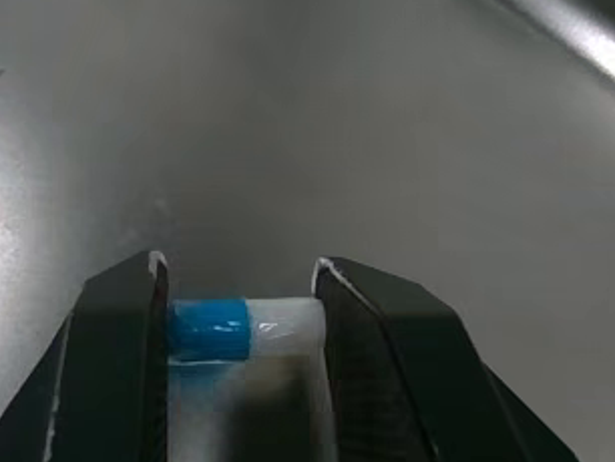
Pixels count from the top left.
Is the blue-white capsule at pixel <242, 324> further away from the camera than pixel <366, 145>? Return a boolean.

false

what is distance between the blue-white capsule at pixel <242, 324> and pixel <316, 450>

My estimate is 2.4 centimeters.

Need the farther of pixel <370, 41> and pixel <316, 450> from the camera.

pixel <370, 41>

